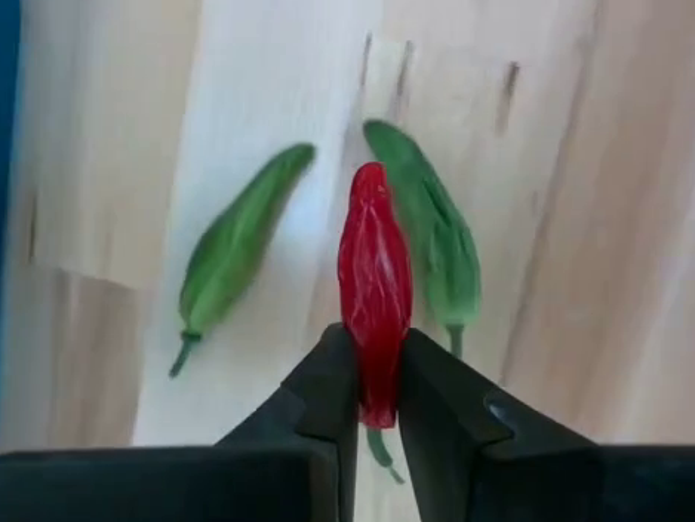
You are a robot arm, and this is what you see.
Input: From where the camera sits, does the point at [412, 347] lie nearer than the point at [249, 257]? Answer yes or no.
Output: yes
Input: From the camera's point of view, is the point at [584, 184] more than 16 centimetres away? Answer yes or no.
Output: no
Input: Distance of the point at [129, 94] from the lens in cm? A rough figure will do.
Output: 13 centimetres
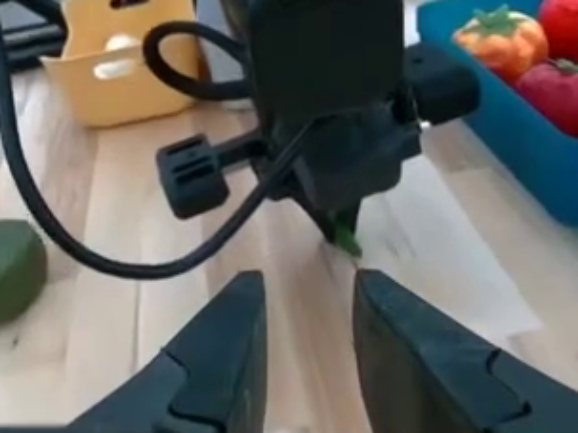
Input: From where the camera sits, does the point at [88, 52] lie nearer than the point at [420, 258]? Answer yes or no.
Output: no
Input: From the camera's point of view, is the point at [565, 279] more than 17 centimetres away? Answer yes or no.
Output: yes
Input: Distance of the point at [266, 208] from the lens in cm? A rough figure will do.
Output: 45 centimetres
